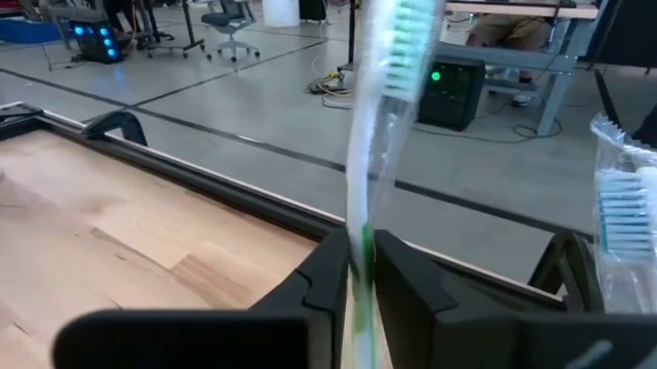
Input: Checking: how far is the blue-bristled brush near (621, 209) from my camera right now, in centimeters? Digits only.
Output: 10.9
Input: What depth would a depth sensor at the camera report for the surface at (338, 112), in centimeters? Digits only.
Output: 291.3
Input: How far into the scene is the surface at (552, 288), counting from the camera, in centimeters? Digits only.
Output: 27.8
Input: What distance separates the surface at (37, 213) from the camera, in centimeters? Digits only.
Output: 35.7
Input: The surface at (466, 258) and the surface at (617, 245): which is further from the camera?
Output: surface at (466, 258)
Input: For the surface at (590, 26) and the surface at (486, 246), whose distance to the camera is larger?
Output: surface at (590, 26)
